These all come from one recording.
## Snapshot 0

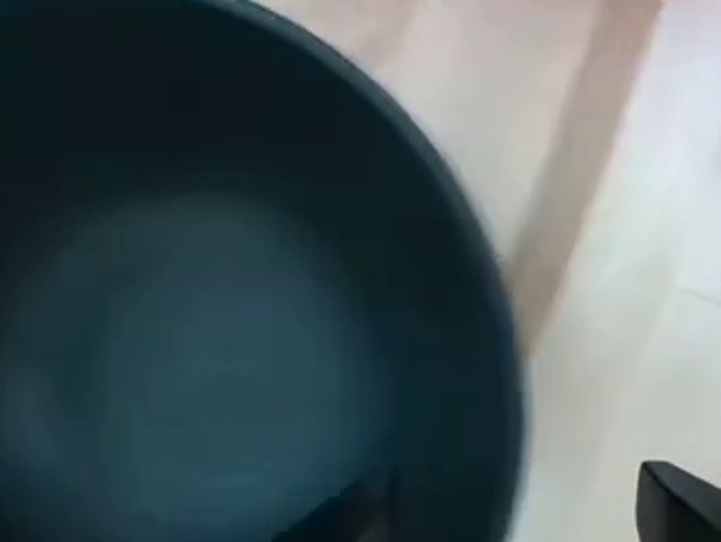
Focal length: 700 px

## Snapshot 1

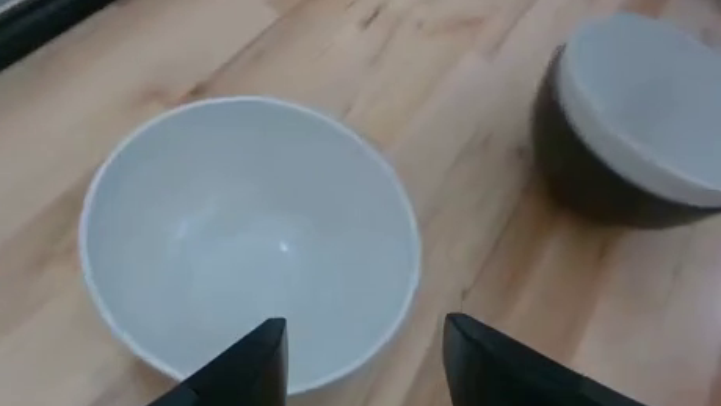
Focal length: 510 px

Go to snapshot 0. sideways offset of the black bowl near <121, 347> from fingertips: 9.6 cm left.
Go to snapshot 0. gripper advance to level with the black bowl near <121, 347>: 7.7 cm.
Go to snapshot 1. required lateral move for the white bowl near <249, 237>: Left.
